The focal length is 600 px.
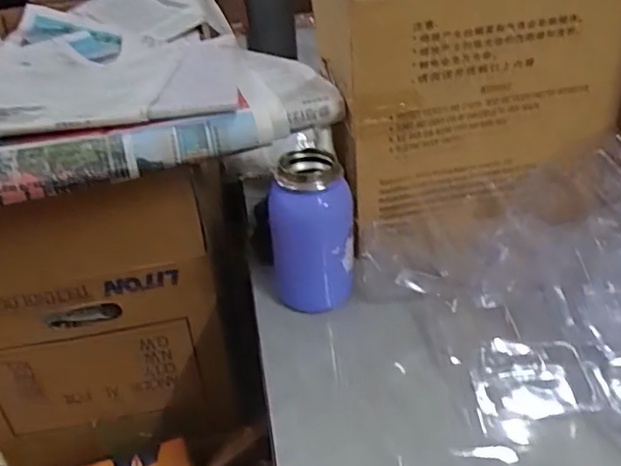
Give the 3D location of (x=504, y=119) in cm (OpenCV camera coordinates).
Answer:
(19.0, -11.1, 58.9)

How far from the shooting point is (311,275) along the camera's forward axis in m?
0.554

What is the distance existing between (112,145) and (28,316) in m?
0.292

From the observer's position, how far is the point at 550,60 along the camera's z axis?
1.843ft

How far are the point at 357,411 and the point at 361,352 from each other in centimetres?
6.8

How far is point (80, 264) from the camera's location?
0.644 m

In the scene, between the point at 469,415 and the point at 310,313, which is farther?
the point at 310,313

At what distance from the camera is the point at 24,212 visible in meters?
0.580

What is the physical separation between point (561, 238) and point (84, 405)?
1.999 ft

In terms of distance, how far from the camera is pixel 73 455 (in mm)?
830

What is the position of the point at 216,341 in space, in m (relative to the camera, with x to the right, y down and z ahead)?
(-0.138, 0.159, 0.884)

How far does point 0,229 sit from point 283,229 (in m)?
0.286

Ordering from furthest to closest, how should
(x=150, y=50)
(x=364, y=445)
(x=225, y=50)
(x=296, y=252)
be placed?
(x=150, y=50) > (x=225, y=50) > (x=296, y=252) > (x=364, y=445)

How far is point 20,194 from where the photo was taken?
50.1 centimetres

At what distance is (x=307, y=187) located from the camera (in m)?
0.501

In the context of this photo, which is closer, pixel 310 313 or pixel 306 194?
pixel 306 194

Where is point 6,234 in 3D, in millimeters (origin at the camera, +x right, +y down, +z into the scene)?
(-301, 1, 595)

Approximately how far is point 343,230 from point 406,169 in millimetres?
111

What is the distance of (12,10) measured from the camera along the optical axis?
107.6cm

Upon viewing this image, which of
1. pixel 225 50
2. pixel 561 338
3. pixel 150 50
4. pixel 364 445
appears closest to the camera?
pixel 364 445

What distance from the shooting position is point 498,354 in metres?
0.494

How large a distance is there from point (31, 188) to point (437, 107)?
0.367 m

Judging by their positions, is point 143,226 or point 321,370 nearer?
point 321,370
